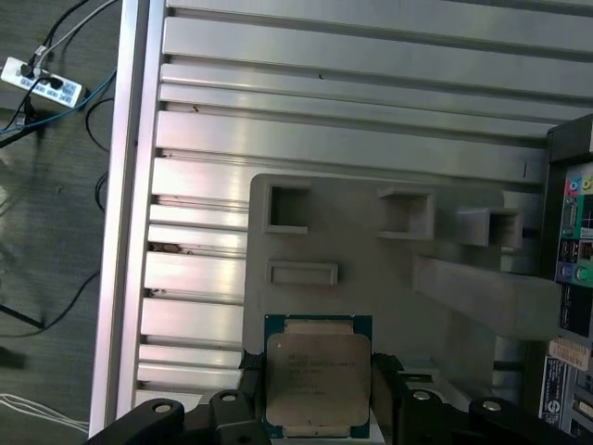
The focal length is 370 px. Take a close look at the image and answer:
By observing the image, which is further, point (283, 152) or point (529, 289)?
point (283, 152)

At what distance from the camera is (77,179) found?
1.096 meters

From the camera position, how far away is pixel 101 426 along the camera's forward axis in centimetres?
30.9

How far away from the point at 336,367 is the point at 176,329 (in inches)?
7.98

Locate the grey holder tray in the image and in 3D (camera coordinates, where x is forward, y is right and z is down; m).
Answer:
[371,242], at (0.307, 0.063, 0.012)

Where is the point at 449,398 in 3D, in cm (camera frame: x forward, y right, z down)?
(30.4, 12.9, 14.2)

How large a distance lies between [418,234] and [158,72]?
24.8cm

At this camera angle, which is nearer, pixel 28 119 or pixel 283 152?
pixel 283 152

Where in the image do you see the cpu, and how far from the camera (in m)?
[318,375], 0.148 m

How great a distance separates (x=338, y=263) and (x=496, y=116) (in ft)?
0.624

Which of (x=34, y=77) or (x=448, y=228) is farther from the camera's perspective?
(x=34, y=77)

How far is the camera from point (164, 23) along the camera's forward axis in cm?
30.5

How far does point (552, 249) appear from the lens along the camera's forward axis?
0.991 feet

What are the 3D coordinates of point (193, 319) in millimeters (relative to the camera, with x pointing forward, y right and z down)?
(311, -86, 78)

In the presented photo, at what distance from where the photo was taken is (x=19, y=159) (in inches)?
42.92

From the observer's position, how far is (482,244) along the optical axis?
274 mm

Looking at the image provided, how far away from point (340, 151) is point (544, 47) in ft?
0.659

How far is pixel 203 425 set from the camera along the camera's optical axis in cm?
10.2

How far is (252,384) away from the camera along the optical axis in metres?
0.127
